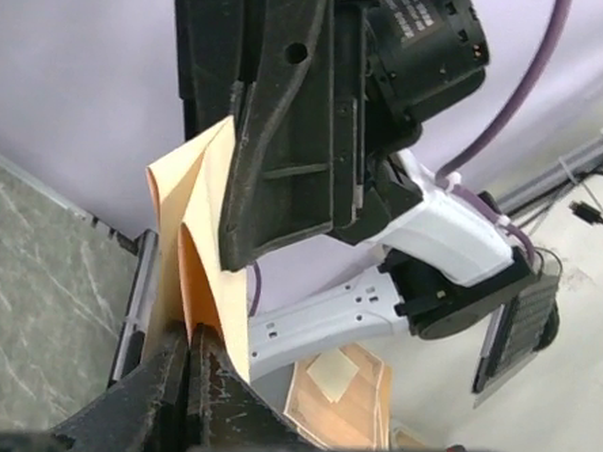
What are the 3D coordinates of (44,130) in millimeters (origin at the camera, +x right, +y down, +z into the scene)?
(-342, -128, 749)

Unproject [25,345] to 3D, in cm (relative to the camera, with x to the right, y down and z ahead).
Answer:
(-30.0, 12.9, 59.7)

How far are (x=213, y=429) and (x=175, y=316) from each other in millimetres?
60

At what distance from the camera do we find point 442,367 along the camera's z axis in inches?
57.03

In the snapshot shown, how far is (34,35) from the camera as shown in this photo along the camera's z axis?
66.9 centimetres

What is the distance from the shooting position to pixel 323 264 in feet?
3.06

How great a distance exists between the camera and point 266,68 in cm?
19.7

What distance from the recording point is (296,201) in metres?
0.22

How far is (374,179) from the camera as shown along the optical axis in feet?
1.14

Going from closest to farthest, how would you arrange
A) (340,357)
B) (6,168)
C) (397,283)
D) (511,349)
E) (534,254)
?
(534,254), (397,283), (6,168), (511,349), (340,357)

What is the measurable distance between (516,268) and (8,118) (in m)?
0.63

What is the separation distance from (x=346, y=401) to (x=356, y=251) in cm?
27.2

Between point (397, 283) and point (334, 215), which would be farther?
point (397, 283)

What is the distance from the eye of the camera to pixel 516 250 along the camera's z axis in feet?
1.71

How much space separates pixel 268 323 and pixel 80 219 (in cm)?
35.1

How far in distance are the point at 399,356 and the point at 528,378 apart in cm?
38.1

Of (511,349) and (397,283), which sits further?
(511,349)

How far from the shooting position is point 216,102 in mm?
198

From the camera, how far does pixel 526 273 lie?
519 mm

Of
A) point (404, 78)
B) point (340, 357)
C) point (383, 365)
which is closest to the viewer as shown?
point (404, 78)

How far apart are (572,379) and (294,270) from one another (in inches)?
38.60

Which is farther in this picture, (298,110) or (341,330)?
(341,330)

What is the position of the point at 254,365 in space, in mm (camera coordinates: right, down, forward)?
(-47, 139, 574)
